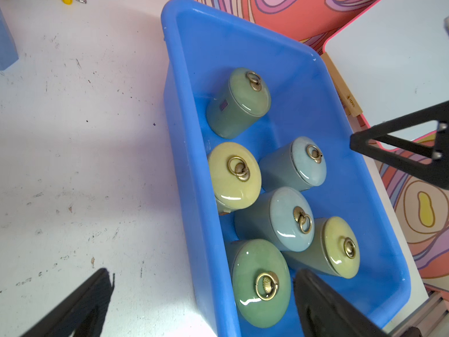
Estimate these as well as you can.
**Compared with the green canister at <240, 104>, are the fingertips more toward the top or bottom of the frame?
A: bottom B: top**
A

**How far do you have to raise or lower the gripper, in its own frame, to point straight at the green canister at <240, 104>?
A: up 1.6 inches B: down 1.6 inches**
A

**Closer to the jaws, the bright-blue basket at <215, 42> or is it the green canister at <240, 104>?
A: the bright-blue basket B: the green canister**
B

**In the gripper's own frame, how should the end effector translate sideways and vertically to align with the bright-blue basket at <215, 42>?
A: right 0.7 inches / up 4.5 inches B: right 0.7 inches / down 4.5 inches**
A

